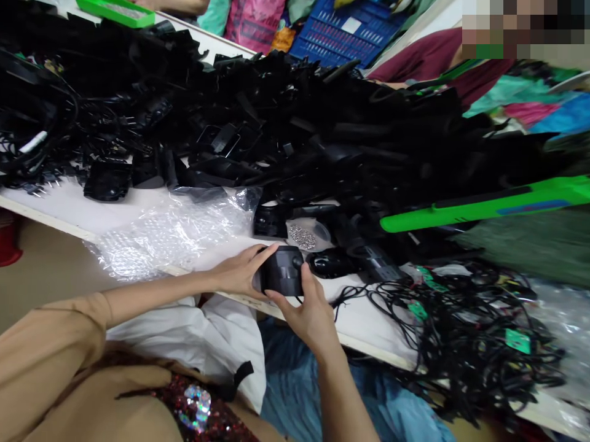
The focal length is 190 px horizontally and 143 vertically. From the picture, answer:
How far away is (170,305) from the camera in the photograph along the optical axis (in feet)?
1.239

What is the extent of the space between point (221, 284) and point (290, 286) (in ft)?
0.358

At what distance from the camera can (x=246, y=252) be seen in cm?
35.1

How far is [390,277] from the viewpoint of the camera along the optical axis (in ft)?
1.650

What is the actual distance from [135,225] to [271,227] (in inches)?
11.27

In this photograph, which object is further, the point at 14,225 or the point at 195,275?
the point at 14,225

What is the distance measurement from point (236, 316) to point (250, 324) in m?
0.036

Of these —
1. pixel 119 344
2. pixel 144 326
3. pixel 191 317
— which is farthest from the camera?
pixel 191 317

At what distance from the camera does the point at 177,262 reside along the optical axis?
0.296 meters

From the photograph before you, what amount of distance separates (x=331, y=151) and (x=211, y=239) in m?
0.367

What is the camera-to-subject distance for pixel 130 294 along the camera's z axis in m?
0.202

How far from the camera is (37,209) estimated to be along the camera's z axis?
0.197 metres

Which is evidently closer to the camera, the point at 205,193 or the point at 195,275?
the point at 195,275

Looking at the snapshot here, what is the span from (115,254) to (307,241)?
1.278 feet

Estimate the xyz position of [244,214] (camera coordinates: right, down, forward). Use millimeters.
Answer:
(-103, -18, 415)

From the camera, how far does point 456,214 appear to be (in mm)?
351

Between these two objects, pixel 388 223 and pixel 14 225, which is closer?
pixel 388 223

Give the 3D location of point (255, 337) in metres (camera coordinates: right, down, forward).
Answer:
(-0.084, 0.351, 0.443)

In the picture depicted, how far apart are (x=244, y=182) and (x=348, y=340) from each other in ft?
1.472

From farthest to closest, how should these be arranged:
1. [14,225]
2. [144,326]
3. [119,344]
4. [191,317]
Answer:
[14,225]
[191,317]
[144,326]
[119,344]

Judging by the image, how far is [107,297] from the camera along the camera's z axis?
0.182 meters

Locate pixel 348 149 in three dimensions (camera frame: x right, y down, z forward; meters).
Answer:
(0.104, -0.201, 0.493)

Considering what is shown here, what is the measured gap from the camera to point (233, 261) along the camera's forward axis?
33.1 centimetres
